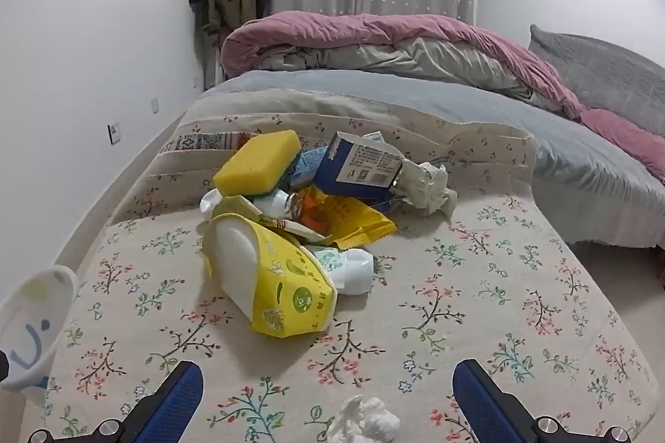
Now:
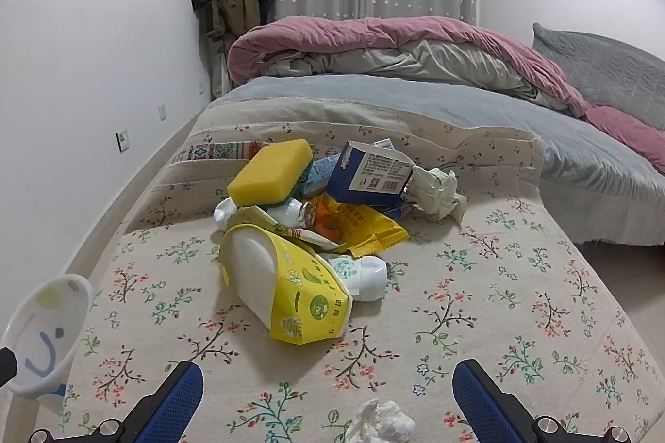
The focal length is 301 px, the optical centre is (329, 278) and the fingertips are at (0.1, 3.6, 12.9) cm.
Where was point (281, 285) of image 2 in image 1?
[263, 276]
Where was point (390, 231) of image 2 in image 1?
[378, 224]
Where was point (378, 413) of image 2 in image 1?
[362, 410]
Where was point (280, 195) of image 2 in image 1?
[266, 185]
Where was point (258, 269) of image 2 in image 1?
[241, 259]
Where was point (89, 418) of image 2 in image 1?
[70, 410]
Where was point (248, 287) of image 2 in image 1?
[231, 278]
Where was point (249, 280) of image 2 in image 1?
[232, 271]
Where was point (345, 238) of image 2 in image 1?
[332, 231]
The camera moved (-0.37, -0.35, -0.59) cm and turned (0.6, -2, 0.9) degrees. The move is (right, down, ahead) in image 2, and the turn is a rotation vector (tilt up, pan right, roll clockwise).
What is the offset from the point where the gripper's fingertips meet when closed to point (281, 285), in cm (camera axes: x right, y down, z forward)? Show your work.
In image 1: (263, 276)
Lens distortion: small
Without the rotation = (263, 276) rotated by (-0.6, 2, -0.9) degrees = (274, 280)
Shift in x = 274 - 281 = -7 px, too small to triangulate
Depth by eye ≈ 18.4 cm
Right of the camera = (x - centre x) * depth / focal length = (281 - 329) * 18.4 / 301 = -2.9 cm
Down from the camera = (y - centre y) * depth / focal length = (285 - 278) * 18.4 / 301 = 0.4 cm
From the fingertips = (right, down, depth) - fingertips = (-2.9, 0.4, 18.4) - (0.1, 3.6, 12.9) = (-3.0, -3.2, 5.5) cm
Between the fingers? no
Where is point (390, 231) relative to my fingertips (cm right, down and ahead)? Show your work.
In image 1: (378, 224)
Lens distortion: small
Without the rotation = (378, 224) rotated by (-0.6, 2, -0.9) degrees = (388, 226)
Shift in y = 226 - 231 = -5 px, too small to triangulate
Depth by eye ≈ 26.7 cm
Right of the camera ≈ 5.6 cm
Down from the camera ≈ -4.2 cm
From the fingertips = (right, down, depth) - fingertips = (5.6, -4.2, 26.7) - (0.1, 3.6, 12.9) = (5.5, -7.8, 13.8) cm
Between the fingers? no
